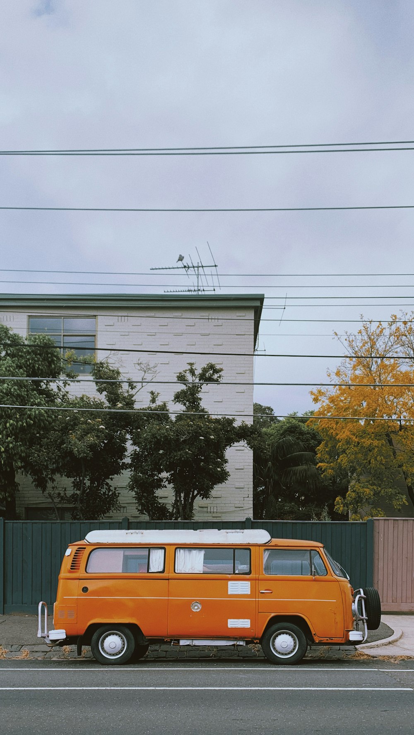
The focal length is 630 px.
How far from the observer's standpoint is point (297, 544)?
10812 mm

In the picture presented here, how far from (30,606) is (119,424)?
7316 millimetres

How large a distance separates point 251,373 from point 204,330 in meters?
2.55

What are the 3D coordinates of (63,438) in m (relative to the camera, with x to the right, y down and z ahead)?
(-4.38, 2.17, 19.34)

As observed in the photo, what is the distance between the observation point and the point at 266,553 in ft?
35.1

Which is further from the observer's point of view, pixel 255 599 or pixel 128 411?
pixel 128 411

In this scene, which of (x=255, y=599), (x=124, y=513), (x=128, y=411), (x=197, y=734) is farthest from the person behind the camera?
(x=124, y=513)

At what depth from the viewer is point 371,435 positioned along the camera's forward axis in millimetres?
24391

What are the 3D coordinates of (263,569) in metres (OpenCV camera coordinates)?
(0.96, 3.39, 10.62)

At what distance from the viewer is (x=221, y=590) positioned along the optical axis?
1046 centimetres

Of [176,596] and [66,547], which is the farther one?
[66,547]

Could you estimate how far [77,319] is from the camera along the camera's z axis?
25547 millimetres

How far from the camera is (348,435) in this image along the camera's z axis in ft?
79.9

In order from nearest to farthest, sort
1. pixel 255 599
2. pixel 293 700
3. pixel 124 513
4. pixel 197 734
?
pixel 197 734
pixel 293 700
pixel 255 599
pixel 124 513

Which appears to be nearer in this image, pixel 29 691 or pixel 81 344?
pixel 29 691

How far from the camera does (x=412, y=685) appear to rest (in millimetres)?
8844

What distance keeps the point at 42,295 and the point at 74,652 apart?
53.1ft

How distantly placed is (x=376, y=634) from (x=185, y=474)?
9032 millimetres

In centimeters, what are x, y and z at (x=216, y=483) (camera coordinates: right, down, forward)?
(32, 378, 2056)

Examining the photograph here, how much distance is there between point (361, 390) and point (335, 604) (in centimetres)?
1533

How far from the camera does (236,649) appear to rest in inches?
450

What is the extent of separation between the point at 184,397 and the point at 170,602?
33.9 feet

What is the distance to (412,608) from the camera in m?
14.6
